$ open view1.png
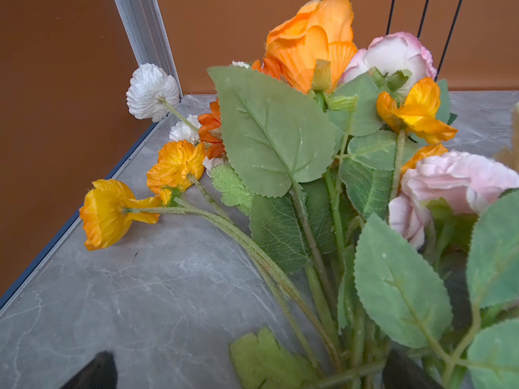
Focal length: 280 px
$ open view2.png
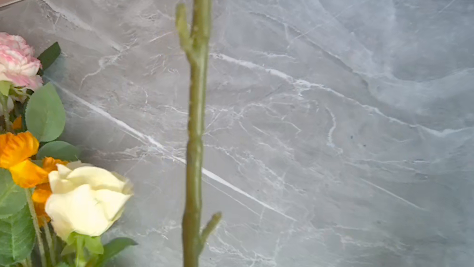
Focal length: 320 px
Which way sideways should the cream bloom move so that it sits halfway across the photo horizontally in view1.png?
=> right
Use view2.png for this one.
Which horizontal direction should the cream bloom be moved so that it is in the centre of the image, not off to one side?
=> right
